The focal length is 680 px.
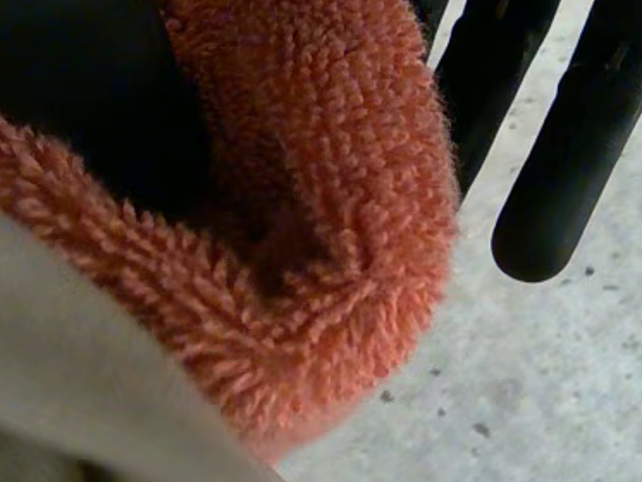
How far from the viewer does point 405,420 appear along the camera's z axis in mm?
488

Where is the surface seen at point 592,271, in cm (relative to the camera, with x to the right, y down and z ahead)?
(20.5, 2.3, 50.9)

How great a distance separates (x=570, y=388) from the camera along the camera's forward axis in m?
0.497

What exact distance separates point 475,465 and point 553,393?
78 mm

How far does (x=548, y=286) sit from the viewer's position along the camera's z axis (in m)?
0.505

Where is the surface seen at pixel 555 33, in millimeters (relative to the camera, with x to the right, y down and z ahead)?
(182, -161, 528)

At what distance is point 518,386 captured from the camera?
0.495 meters

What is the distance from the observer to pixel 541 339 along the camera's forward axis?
50.0 centimetres

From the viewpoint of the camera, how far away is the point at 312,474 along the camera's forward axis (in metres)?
0.479

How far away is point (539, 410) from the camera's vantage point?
49.4cm

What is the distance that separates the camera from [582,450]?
0.493 metres

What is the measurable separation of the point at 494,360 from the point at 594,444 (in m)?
0.097

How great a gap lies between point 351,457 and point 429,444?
2.24 inches

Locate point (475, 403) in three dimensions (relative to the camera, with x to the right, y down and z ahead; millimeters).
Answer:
(113, 119, 492)

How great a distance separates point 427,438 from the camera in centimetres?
48.7
